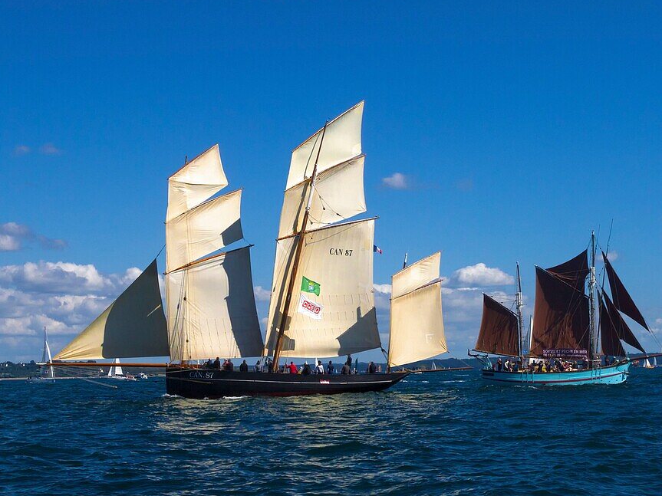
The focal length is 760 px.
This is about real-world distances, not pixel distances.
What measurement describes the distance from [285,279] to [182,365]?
38.7ft

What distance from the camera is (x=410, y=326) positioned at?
71883 mm

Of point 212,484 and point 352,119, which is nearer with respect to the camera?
point 212,484

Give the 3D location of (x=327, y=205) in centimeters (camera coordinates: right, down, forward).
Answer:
(-35, -388, 6977)

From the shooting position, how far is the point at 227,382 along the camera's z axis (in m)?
63.8

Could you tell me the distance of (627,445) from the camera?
118ft

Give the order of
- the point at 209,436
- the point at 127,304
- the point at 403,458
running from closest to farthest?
the point at 403,458 < the point at 209,436 < the point at 127,304

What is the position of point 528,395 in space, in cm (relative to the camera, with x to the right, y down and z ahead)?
(2025, 1508, 7713)

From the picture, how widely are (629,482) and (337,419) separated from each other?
23714mm

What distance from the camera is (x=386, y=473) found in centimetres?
2957

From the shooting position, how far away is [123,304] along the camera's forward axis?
6133 cm

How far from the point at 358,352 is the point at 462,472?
39.8 meters

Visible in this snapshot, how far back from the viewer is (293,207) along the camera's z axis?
231ft

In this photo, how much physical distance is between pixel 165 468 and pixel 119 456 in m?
4.17

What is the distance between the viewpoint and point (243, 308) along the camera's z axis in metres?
67.6

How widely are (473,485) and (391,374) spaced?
45.1 m

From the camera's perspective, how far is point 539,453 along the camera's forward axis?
113ft

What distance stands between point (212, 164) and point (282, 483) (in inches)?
1748

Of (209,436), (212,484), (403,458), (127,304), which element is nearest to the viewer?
(212,484)

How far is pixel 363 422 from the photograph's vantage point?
46812 mm

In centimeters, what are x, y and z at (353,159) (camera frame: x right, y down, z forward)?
(207, -825, 7017)

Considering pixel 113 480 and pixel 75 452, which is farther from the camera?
pixel 75 452

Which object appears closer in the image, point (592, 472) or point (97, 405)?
point (592, 472)
